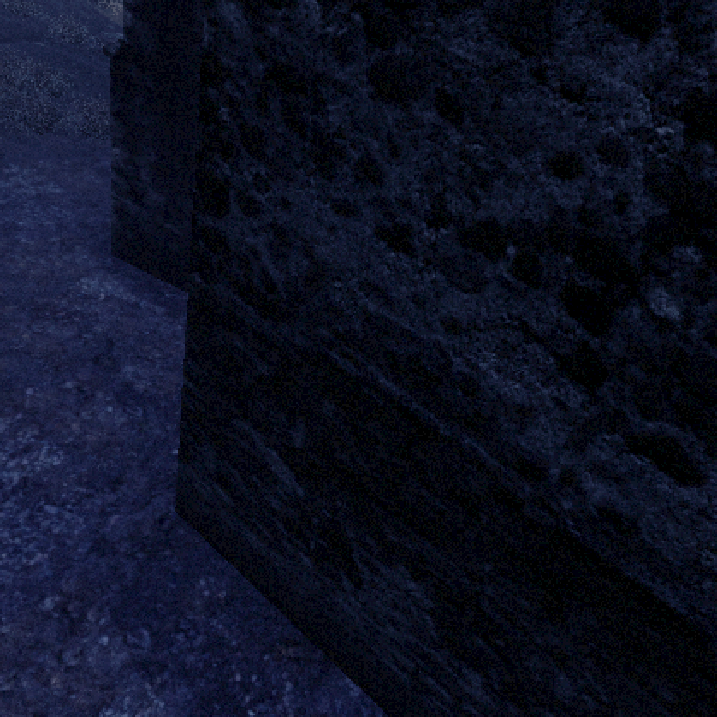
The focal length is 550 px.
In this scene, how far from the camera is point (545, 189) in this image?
5.68 ft

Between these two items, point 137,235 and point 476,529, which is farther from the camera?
point 137,235

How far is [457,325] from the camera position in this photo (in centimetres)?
211

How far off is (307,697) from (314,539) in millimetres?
1215

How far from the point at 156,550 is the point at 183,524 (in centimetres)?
29

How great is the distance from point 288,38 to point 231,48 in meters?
0.34

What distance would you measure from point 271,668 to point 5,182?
7.09 metres

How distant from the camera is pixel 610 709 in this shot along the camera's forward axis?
225 cm

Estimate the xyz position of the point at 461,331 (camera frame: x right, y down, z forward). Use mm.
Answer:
(407, -99, 2110)

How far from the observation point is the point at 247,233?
278 centimetres

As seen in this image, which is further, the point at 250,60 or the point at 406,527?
the point at 406,527

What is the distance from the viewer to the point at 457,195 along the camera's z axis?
1.95m

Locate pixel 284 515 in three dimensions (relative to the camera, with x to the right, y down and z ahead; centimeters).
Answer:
(-45, 100, 344)

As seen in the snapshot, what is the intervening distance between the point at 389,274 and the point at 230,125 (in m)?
1.02

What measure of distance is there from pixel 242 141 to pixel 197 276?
0.86 metres

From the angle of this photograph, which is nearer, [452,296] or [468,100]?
[468,100]

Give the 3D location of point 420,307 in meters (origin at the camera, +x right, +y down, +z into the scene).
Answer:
(0.26, -0.20, 2.21)

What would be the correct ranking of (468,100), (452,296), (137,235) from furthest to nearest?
(137,235) → (452,296) → (468,100)

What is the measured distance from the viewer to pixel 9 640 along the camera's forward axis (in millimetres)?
3527

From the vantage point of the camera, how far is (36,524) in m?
4.18

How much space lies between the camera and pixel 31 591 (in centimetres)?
379

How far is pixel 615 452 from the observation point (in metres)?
1.82

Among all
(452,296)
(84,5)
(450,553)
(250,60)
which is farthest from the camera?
(84,5)
